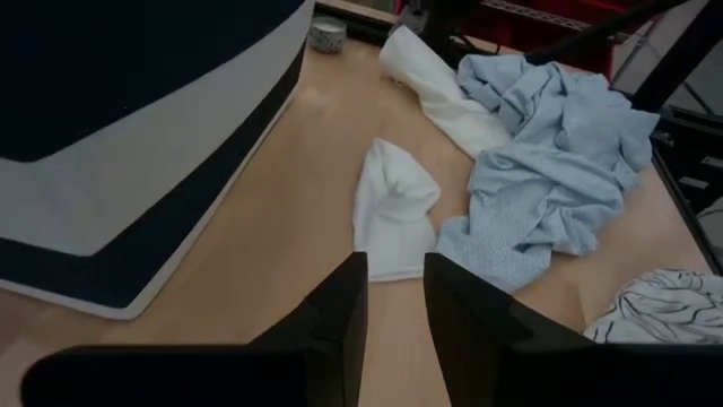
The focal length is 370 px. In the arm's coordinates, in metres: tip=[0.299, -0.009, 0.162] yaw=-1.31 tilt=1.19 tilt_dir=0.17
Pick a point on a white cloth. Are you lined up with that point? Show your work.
White cloth: pixel (394, 209)
Where the gripper would land if lowered vertically: below the picture
Gap right in the picture ≈ 0.053 m
Gap up in the picture ≈ 0.198 m
Picture right, in the arm's axes = (cos(yaw), sin(yaw)) = (cos(-1.31), sin(-1.31)) = (0.258, -0.966)
Picture up, in the arm's axes = (-sin(yaw), cos(yaw)) = (0.966, 0.258)
Move = gap right × picture right + gap up × picture up = 0.053 × (0.258, -0.966) + 0.198 × (0.966, 0.258) = (0.205, 0.000) m
New position = tip + move = (0.299, -0.009) + (0.205, 0.000) = (0.504, -0.009) m
Length of the move = √(0.205² + 0.000²) = 0.205 m
Lined up (within 0.02 m)? 0.205 ≥ 0.02, so no
